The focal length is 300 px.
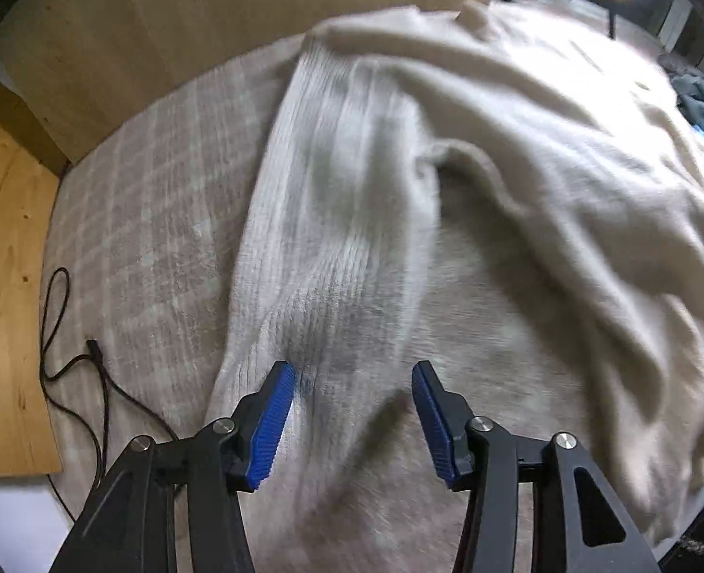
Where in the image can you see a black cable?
[93,350]

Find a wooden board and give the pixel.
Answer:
(3, 301)

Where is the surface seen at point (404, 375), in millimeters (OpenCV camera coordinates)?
(26, 44, 142)

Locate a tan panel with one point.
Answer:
[214, 27]

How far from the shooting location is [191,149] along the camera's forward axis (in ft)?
0.693

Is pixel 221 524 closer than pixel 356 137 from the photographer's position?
Yes

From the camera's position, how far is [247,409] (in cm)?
8.9

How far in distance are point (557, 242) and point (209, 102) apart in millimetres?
318

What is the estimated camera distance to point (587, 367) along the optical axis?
130mm

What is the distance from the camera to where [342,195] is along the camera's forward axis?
165 millimetres

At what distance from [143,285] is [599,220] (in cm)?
31.2

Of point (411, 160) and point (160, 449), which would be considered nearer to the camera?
point (160, 449)

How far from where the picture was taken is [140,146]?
229mm

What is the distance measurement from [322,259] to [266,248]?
0.115 feet

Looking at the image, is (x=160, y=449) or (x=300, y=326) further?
(x=300, y=326)

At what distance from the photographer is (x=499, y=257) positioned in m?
0.154

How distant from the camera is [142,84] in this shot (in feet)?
0.672

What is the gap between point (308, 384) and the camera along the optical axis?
0.456ft

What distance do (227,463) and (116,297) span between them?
0.653 feet

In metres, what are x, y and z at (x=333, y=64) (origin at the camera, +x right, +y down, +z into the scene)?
(-0.016, -0.189, 0.199)
